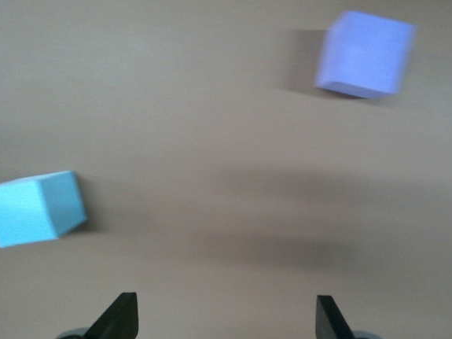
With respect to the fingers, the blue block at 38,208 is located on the left.
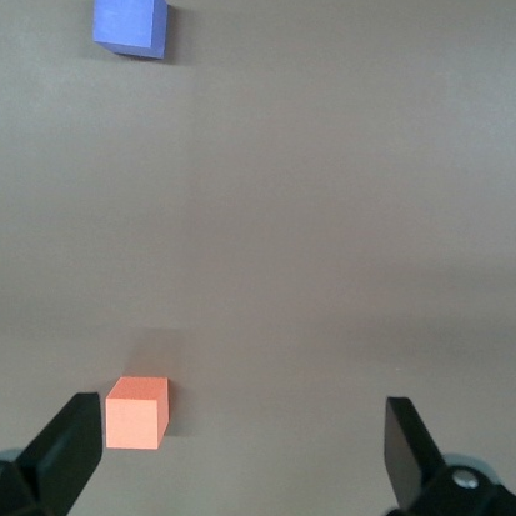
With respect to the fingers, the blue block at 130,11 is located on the left.
